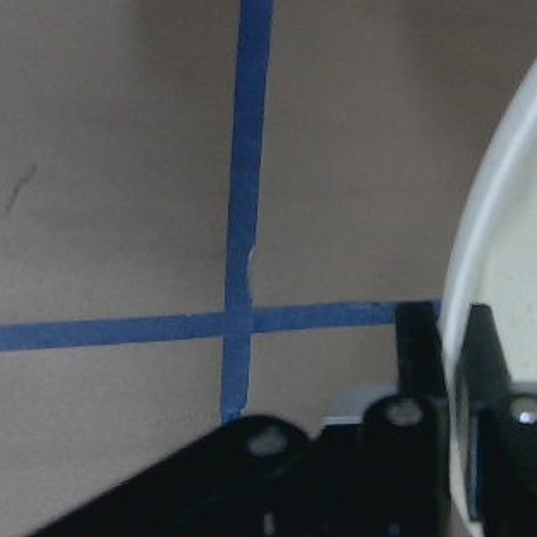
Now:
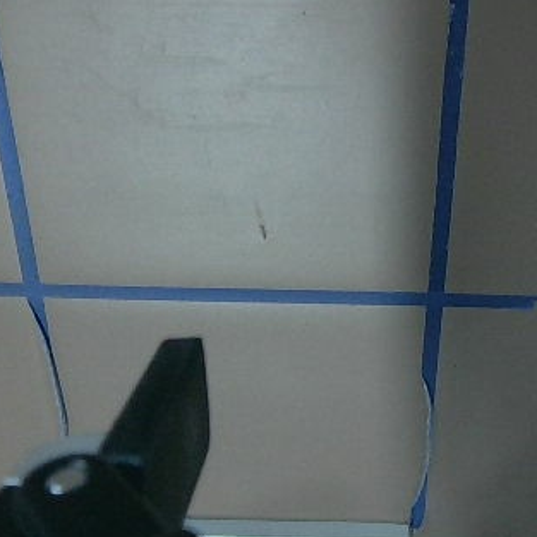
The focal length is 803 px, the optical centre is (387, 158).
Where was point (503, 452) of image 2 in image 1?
out of view
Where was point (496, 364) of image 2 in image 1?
out of view
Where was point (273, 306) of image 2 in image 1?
out of view
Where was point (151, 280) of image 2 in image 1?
out of view
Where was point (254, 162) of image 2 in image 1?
out of view
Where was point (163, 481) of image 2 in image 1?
on the gripper
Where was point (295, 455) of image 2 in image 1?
out of view
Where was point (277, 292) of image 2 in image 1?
out of view
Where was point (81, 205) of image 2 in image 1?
out of view
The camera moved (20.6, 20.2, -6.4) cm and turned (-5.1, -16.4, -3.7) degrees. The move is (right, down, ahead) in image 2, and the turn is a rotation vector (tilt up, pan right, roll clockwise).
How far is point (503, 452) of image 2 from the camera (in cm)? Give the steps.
In image 1: out of view, so can't triangulate
Depth ≈ 53.6 cm
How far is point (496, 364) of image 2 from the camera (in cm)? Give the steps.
In image 1: out of view, so can't triangulate
Depth ≈ 50.4 cm
